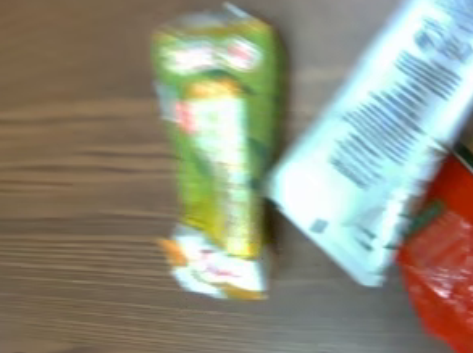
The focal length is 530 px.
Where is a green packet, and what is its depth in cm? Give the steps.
Position in the image: (213, 49)
Endpoints: (213, 12), (228, 297)
Size in pixels = √((228 − 213)² + (297 − 12)²) = 285 px
Real size ≈ 13.8 cm
Depth = focal length × real size / size in pixels = 530 × 13.8 / 285 = 25.7 cm
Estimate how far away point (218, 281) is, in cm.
25.6
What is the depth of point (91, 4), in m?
0.30
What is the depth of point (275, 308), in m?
0.30
